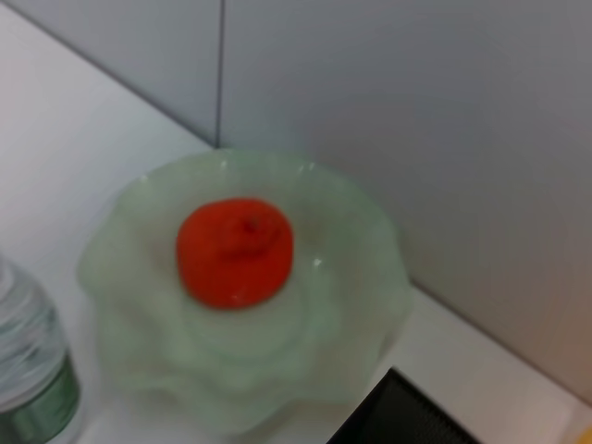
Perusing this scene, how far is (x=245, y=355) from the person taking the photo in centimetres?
38.1

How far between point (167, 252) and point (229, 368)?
0.10 metres

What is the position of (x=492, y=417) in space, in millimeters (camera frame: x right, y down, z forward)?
(130, 133, 386)

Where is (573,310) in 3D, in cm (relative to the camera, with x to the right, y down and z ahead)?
(17.7, 5.7, 36.9)

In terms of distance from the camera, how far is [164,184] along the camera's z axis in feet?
1.35

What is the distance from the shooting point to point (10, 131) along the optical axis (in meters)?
0.50

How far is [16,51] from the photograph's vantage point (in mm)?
569

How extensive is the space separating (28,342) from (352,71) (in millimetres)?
251

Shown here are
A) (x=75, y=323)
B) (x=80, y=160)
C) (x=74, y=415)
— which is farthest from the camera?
(x=80, y=160)

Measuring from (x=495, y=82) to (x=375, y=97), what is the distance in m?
0.08

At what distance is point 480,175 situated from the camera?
0.36m

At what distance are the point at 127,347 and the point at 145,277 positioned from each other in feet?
0.20

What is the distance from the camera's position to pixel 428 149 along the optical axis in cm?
37.0

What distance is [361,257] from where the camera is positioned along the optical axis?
411 mm

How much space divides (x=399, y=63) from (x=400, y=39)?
15 millimetres

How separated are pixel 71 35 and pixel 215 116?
19.7 centimetres

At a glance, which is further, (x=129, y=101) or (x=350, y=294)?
(x=129, y=101)

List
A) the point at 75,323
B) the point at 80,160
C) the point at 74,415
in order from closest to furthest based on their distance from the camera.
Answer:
the point at 74,415 < the point at 75,323 < the point at 80,160

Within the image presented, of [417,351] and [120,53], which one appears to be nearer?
[417,351]

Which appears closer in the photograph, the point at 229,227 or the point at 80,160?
the point at 229,227

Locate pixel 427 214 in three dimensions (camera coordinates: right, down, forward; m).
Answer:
(0.090, -0.007, 0.402)

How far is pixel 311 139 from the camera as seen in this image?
436 mm

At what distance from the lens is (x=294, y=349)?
391 mm
